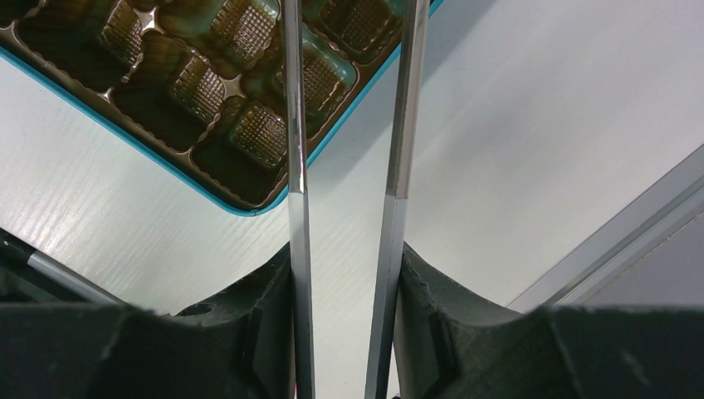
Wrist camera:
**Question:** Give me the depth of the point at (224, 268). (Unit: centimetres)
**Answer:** 25.5

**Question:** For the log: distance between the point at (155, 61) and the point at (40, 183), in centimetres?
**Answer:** 13.1

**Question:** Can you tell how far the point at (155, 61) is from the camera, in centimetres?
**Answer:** 17.7

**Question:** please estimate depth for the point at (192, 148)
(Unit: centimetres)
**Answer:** 17.2

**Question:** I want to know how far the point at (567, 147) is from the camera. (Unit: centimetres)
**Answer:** 22.6

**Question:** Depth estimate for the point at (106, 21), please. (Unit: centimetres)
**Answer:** 18.8

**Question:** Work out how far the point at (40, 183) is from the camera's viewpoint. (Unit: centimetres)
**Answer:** 23.1

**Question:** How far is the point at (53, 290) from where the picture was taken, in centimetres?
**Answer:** 25.4

